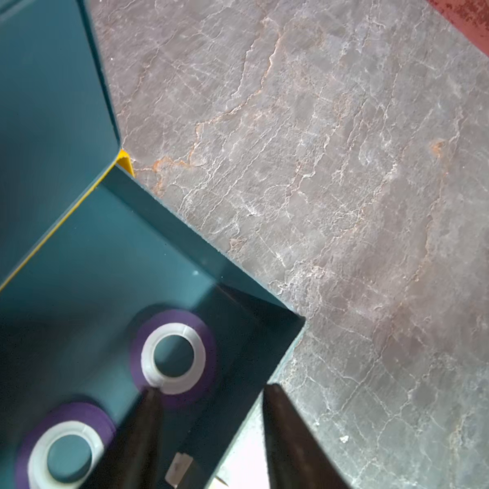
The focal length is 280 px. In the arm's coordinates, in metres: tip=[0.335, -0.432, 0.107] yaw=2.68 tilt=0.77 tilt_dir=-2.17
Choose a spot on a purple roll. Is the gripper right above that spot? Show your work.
Purple roll: pixel (183, 389)
Where the gripper would land: (194, 366)
Offset right in the picture: about -0.007 m
Offset up in the picture: about -0.013 m
Picture right, in the arm's axes = (cos(yaw), sin(yaw)) = (cos(2.68), sin(2.68)) = (-0.895, 0.445)
Picture up, in the arm's axes = (-sin(yaw), cos(yaw)) = (-0.445, -0.895)
Move = offset right * picture right + offset up * picture up = -0.007 * (-0.895, 0.445) + (-0.013) * (-0.445, -0.895) = (0.012, 0.009) m
Target = tip + move = (0.335, -0.432) + (0.012, 0.009) = (0.347, -0.423) m
Distance to move = sqrt(0.012^2 + 0.009^2) = 0.015 m
Lined up (within 0.02 m)? 0.015 < 0.02, so yes
